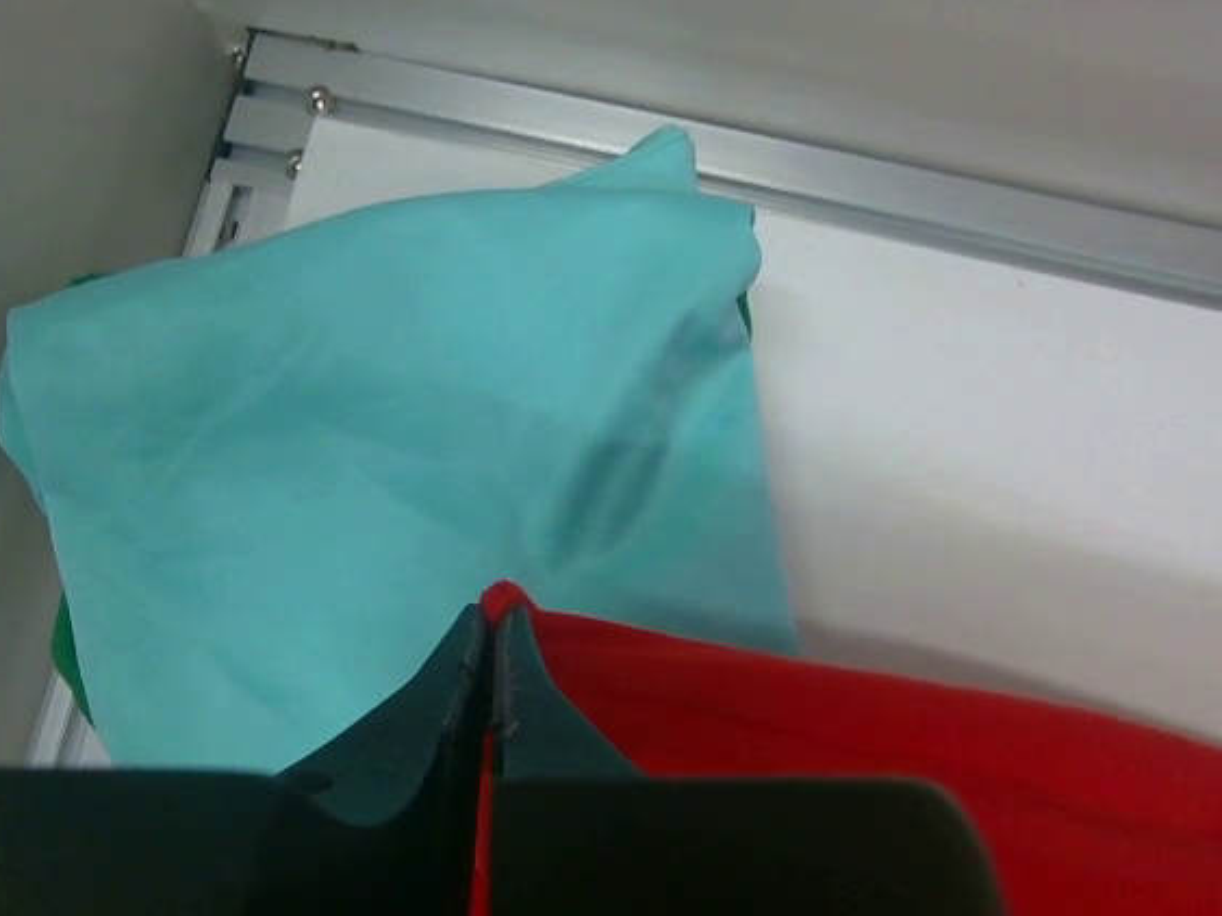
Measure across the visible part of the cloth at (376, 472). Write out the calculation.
Physical size ≈ 21.5 cm
Endpoints: (54, 548), (751, 384)
Size in pixels = √((751 − 54)² + (548 − 384)²) = 716 px
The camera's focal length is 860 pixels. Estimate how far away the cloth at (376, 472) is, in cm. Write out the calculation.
Depth = focal length × physical size / size in pixels = 860 × 21.5 / 716 = 25.8 cm
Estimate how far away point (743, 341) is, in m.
0.258
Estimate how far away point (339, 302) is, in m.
0.247
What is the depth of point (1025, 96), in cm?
28.4
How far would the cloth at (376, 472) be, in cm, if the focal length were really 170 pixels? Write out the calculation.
Depth = focal length × physical size / size in pixels = 170 × 21.5 / 716 = 5.1 cm
